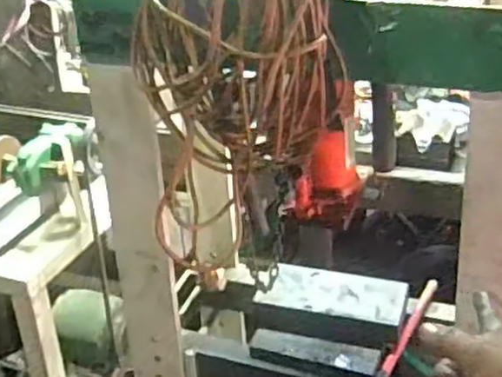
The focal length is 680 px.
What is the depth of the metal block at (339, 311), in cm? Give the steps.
Endpoints: (255, 293), (405, 318)
True size ≈ 31.8 cm
Apparent size = √((405 - 255)² + (318 - 293)²) = 152 px
Distance from the camera = focal length × true size / apparent size = 680 × 31.8 / 152 = 142.3 cm
